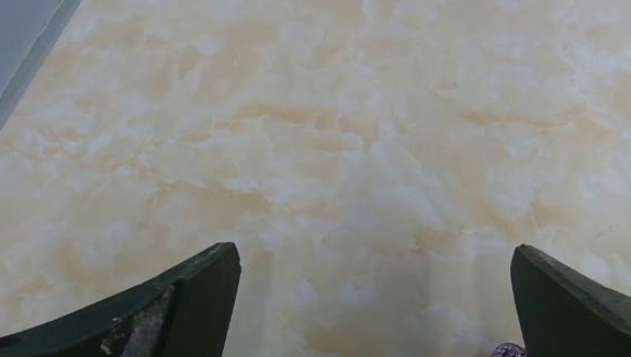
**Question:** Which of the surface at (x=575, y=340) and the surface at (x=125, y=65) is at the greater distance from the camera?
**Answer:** Probably the surface at (x=125, y=65).

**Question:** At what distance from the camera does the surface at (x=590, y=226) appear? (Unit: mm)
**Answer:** Approximately 201 millimeters.

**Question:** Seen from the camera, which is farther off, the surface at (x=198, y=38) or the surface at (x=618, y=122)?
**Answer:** The surface at (x=198, y=38) is further.

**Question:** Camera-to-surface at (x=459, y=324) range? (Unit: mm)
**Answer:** 190 millimeters from the camera.

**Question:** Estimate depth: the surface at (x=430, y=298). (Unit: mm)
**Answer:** I'd estimate 196 millimeters.

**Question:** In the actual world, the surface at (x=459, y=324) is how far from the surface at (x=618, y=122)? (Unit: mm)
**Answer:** 134 millimeters or so.

